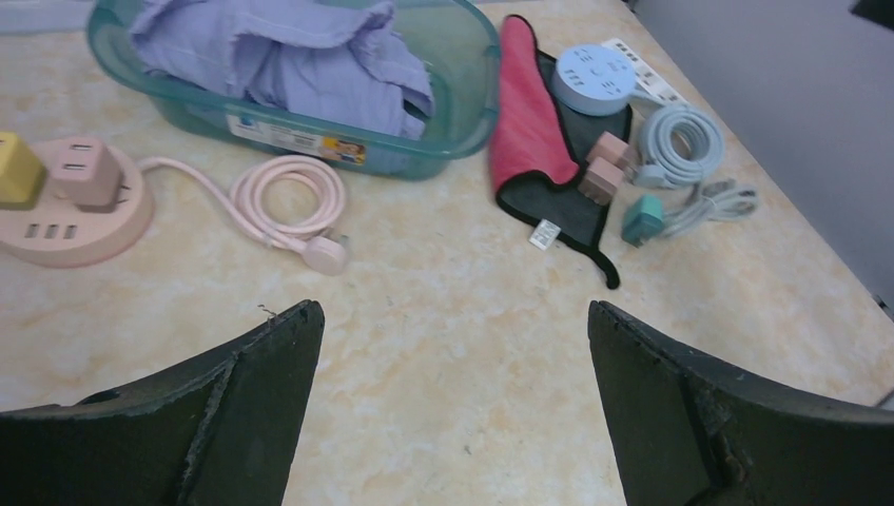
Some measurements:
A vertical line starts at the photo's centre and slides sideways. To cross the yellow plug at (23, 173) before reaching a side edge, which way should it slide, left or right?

left

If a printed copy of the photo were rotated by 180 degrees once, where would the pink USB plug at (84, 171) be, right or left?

right

